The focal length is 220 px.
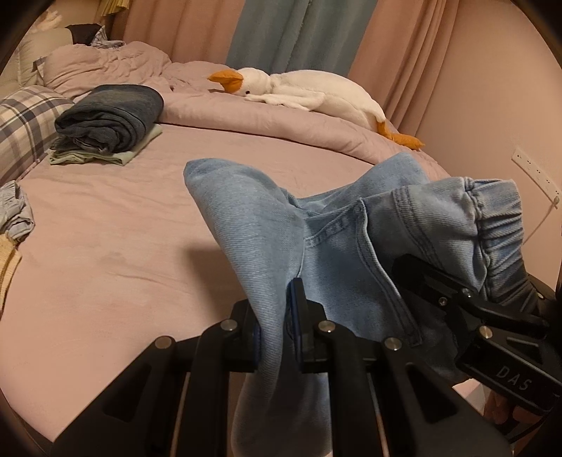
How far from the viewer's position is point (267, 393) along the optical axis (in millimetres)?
87

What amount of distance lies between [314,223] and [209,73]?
0.90m

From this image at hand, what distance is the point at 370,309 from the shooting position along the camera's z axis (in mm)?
125

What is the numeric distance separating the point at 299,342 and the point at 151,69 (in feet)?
3.42

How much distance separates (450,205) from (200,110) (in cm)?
52.8

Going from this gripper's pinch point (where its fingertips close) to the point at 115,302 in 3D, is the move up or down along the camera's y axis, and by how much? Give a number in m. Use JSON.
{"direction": "down", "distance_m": 0.036}

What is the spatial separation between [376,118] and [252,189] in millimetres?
752

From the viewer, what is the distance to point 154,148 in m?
0.36

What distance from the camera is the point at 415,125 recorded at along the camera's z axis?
1177mm

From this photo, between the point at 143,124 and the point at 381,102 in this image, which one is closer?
the point at 143,124

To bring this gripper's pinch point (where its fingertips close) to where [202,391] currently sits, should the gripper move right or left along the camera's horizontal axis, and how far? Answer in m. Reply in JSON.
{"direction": "left", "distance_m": 0.022}

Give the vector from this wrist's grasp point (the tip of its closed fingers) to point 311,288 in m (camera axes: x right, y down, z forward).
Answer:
(0.021, 0.004, 0.011)

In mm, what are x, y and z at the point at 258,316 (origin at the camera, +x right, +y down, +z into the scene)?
(-10, 39, 91)

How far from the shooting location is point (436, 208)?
0.310 ft

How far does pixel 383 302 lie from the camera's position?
4.78 inches

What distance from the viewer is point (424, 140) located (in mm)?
1172

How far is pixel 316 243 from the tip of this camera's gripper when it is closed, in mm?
42

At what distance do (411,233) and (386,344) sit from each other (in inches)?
2.68

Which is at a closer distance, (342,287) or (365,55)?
(342,287)

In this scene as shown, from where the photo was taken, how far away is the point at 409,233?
109 mm

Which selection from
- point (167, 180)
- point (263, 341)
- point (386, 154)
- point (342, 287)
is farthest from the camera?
point (386, 154)

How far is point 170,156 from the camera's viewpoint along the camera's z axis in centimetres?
35.1

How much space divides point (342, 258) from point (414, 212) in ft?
0.19

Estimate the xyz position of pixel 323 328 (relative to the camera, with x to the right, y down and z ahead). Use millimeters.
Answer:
(17, 39, 78)

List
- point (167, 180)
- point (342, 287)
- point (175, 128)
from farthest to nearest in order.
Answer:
point (175, 128) → point (167, 180) → point (342, 287)

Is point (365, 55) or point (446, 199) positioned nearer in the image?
point (446, 199)

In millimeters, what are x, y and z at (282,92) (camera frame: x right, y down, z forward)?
(4, -453, 607)
